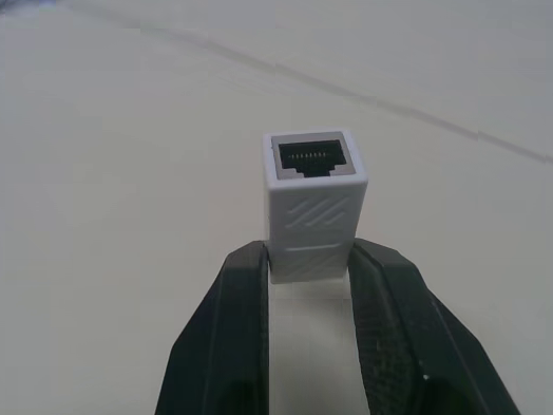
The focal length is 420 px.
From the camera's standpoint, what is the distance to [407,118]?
23.0cm

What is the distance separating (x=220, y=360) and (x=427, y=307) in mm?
34

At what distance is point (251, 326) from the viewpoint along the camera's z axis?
65mm

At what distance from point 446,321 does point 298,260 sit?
0.039m

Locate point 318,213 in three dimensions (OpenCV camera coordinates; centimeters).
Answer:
(0.9, 0.1, 8.8)

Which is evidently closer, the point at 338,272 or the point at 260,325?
the point at 260,325

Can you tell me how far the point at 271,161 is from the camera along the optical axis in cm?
8.6

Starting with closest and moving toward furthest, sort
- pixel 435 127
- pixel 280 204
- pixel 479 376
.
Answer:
pixel 479 376 → pixel 280 204 → pixel 435 127

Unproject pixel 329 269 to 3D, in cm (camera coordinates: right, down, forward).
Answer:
(1.3, 1.5, 9.9)

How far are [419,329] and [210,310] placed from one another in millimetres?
33

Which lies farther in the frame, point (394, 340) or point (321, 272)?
point (321, 272)

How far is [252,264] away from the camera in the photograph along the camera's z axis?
8.1 centimetres

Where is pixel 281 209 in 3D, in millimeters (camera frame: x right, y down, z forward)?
(1, 0, 86)

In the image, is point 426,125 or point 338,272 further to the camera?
point 426,125

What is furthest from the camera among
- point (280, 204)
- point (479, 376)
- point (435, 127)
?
point (435, 127)

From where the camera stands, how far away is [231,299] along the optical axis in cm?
7.0

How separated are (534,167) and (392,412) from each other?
0.177 m

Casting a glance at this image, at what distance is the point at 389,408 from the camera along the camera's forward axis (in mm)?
67

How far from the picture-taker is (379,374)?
0.071 m

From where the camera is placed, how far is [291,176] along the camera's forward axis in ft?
0.276

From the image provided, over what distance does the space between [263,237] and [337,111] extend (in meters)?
0.121

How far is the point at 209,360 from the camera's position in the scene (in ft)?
0.201

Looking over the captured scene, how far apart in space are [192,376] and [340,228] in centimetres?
4.6
